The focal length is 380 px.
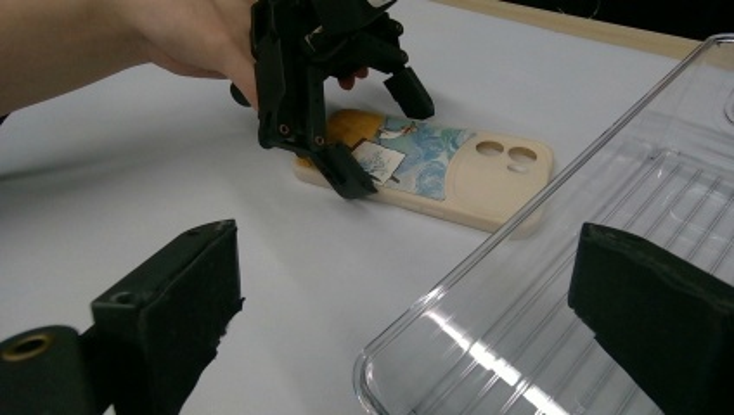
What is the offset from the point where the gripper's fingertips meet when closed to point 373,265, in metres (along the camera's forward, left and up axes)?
(0.099, 0.005, -0.026)

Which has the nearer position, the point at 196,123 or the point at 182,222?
the point at 182,222

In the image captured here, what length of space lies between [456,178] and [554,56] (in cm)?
20.5

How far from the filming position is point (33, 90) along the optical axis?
0.25m

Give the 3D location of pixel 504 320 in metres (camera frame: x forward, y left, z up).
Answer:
(0.179, -0.066, -0.054)

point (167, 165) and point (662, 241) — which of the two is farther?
point (167, 165)

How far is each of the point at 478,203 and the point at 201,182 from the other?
0.20 meters

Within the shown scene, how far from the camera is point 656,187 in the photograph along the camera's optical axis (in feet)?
0.73

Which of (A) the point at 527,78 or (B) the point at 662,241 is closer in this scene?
(B) the point at 662,241

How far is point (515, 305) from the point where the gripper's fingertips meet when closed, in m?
0.10

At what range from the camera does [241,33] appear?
225mm

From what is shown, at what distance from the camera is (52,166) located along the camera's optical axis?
1.080 ft

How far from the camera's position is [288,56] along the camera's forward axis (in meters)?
0.20

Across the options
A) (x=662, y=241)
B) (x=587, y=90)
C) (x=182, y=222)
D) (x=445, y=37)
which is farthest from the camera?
(x=445, y=37)

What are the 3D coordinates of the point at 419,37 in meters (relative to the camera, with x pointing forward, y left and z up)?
(0.411, -0.059, 0.187)

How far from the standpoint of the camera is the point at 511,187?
0.732ft

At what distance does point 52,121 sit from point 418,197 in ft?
1.32

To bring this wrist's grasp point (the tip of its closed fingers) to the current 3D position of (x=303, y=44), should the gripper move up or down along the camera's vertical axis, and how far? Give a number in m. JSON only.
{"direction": "up", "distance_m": 0.098}

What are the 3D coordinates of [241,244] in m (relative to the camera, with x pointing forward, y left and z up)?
(0.236, 0.078, -0.023)

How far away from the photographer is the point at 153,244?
0.25 m

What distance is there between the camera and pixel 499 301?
0.19 meters

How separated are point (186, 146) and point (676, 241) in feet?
1.14

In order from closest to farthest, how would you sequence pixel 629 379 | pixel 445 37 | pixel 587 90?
pixel 629 379, pixel 587 90, pixel 445 37

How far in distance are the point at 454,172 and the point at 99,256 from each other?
0.24 m

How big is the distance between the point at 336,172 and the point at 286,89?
0.176 ft

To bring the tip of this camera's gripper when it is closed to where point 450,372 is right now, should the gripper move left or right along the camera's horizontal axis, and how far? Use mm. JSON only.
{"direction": "right", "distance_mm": 29}

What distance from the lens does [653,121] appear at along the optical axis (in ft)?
0.87
